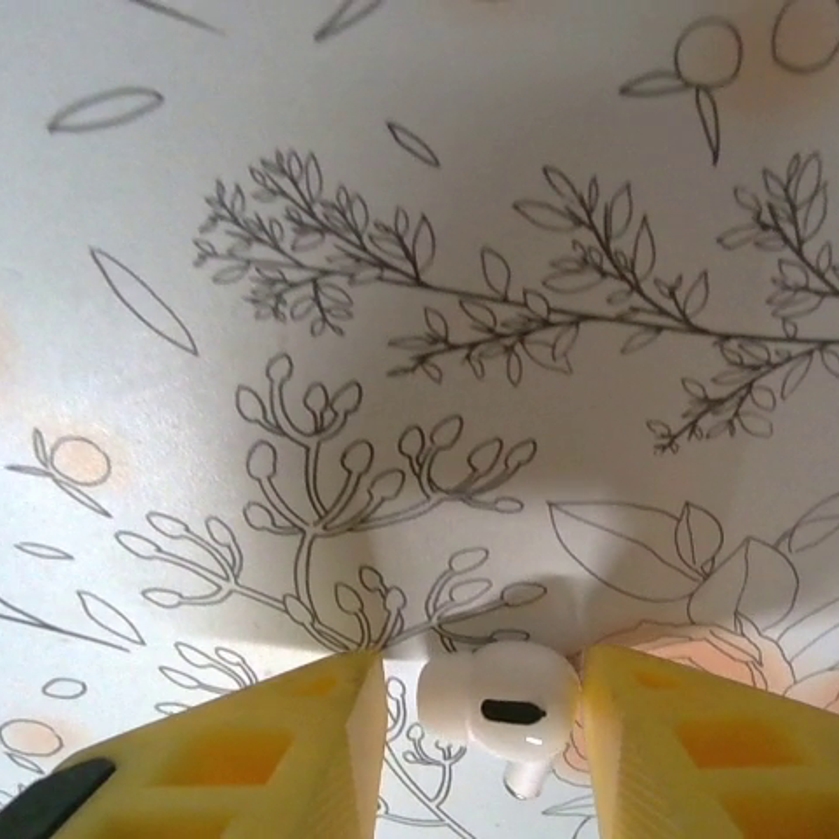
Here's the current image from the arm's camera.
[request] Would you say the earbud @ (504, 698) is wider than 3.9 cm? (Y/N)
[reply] N
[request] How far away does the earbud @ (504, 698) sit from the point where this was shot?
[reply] 9.6 cm
